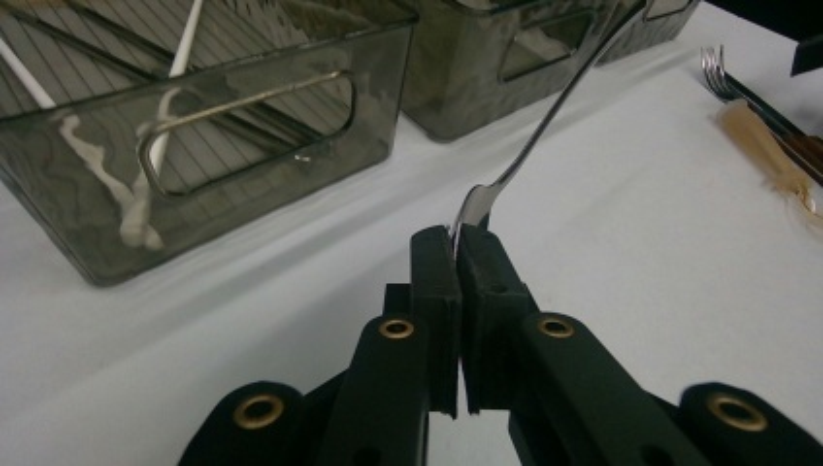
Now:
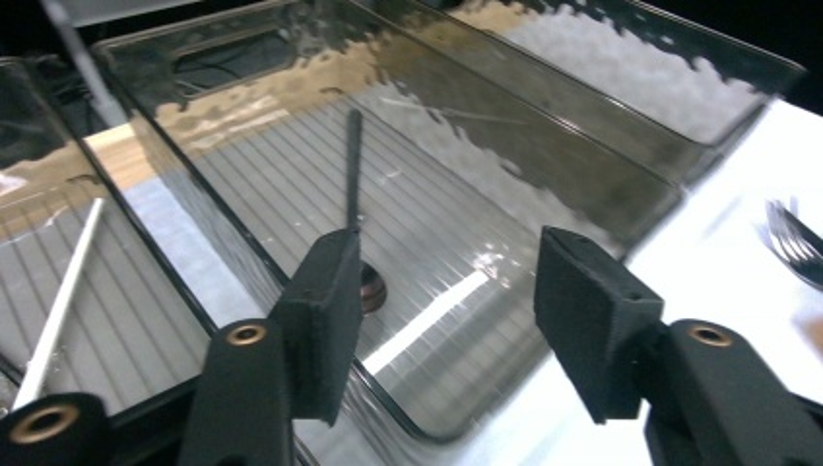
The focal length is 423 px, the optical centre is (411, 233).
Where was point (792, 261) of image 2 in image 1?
[720, 92]
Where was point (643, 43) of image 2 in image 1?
out of view
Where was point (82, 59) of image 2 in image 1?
out of view
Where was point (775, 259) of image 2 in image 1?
[704, 89]
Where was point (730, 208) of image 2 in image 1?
[677, 61]
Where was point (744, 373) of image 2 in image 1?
on the gripper
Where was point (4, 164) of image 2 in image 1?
out of view
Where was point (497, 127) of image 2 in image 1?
out of view
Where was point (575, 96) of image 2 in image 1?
out of view
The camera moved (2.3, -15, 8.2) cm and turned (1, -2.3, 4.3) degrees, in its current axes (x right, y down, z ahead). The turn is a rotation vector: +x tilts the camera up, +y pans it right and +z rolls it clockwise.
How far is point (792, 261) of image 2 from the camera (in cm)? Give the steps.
Same point in image 1: (720, 92)
Lens distortion: small
Without the rotation = (720, 92) rotated by (-1, 2.3, -4.3) degrees = (733, 72)
Shift in y = 72 - 261 = -189 px
Pixels from centre = 72 - 233 = -161 px
Depth = (focal length * move down - pixels from centre * move ahead) / shift = (423 * (-15) - (-161) * 8.2) / (-189) = (-6345 - (-1320.2)) / (-189) = -5024.8 / (-189) = 26.6 cm
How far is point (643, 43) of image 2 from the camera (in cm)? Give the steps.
Same point in image 1: out of view, so can't triangulate
Depth ~ 33.5 cm
